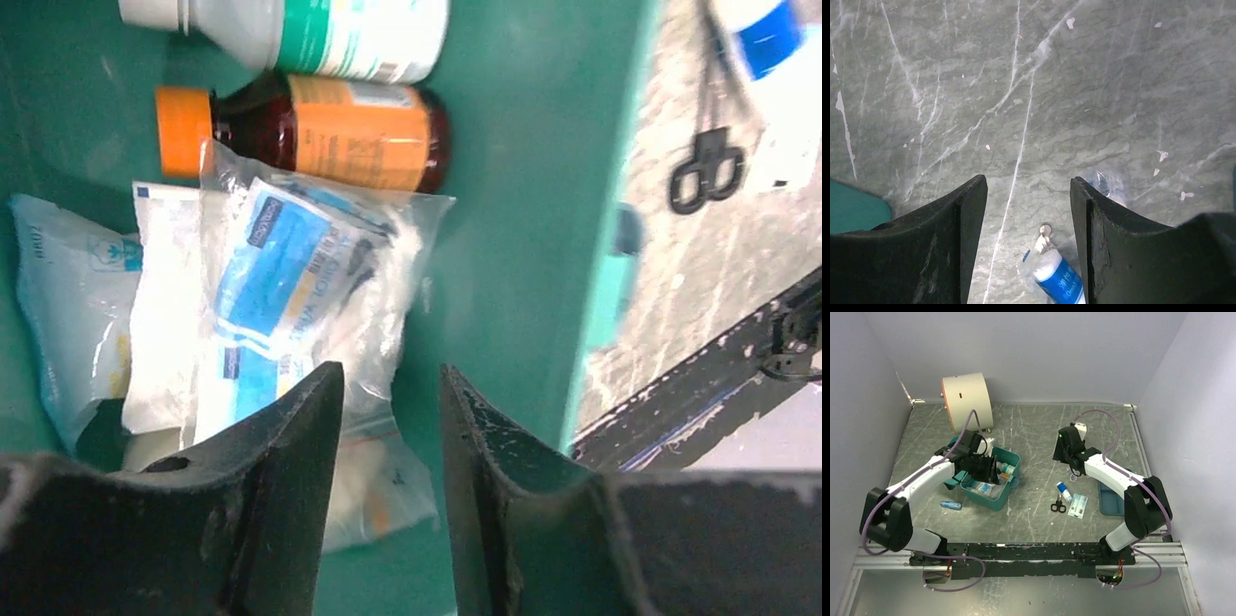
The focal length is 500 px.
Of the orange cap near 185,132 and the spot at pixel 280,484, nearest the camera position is the spot at pixel 280,484.
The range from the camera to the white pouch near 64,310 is 16.3 centimetres.
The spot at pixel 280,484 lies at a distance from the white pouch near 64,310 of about 12.3 centimetres.
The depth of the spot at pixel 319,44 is 15.9 centimetres.
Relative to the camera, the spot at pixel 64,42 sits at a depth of 16.2 centimetres.
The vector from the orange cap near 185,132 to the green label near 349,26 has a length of 6.1 centimetres.
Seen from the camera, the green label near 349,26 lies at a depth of 15.8 centimetres.
